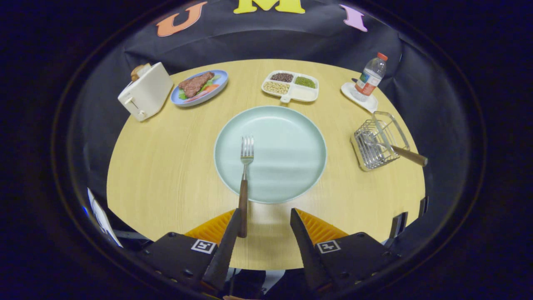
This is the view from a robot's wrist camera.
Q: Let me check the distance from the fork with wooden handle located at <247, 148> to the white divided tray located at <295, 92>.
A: Roughly 22.8 cm
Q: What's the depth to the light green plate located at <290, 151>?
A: Roughly 25.4 cm
